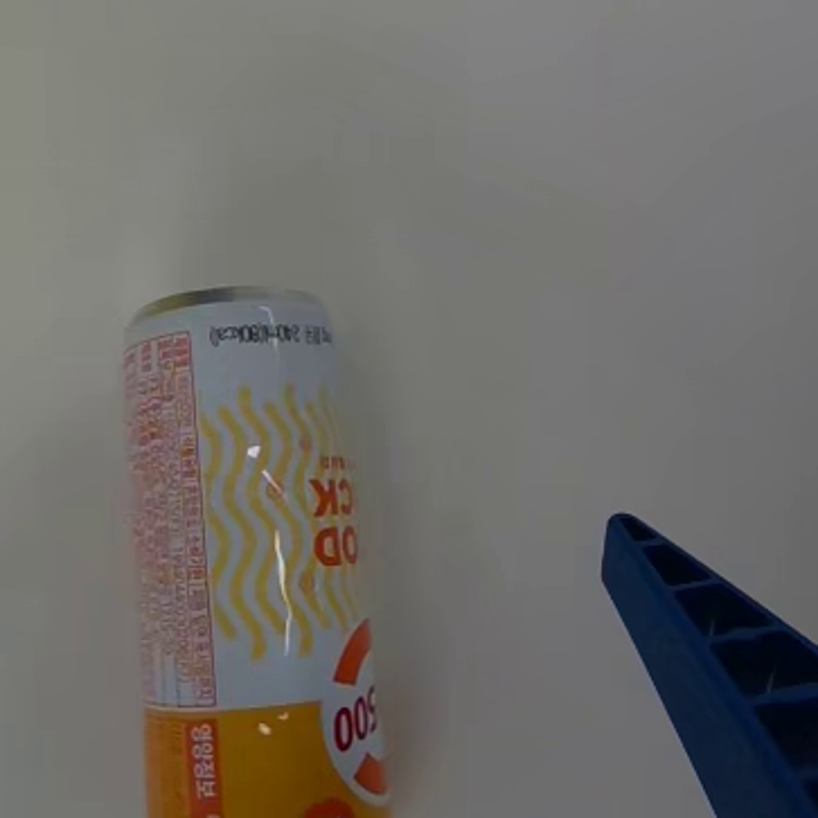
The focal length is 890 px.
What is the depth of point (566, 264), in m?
0.23
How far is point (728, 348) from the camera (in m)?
0.22
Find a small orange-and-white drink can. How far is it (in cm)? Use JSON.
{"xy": [260, 620], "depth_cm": 18.0}
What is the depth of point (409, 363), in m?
0.23
